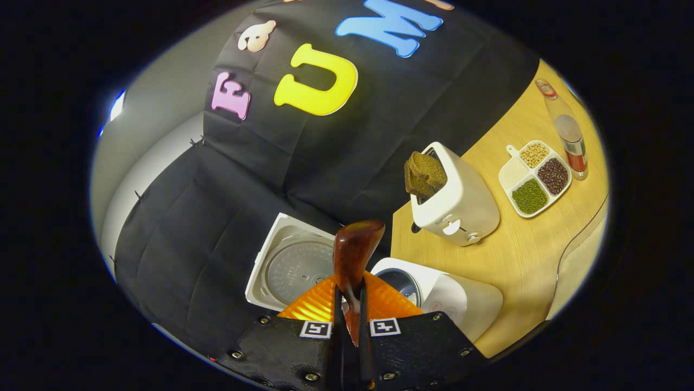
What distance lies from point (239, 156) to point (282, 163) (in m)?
0.315

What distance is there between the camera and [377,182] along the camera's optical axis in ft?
2.545

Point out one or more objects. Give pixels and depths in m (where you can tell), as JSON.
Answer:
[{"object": "spoon", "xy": [354, 254], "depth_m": 0.094}, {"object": "bottle", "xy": [566, 136]}, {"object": "toaster", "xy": [461, 200], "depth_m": 0.242}, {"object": "cooker", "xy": [434, 296]}]

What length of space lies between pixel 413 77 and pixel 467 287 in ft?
2.055

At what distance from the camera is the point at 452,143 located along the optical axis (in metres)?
0.544

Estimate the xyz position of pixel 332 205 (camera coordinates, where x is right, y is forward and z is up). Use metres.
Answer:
(-0.089, 0.924, -0.041)

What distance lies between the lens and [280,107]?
61.1cm

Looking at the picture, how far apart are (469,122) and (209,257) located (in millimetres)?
1294

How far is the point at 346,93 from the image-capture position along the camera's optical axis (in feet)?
1.707

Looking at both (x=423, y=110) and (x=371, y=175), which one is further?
(x=371, y=175)

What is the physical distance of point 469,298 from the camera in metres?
0.115

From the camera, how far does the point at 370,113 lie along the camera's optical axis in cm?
56.4

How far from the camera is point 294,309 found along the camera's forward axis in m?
0.079

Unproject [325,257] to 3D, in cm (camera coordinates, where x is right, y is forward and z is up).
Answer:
(-4.8, 34.3, -14.0)

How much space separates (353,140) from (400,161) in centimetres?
21.2

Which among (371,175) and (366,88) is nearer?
(366,88)

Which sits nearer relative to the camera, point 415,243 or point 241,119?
point 415,243

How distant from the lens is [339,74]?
1.527 ft
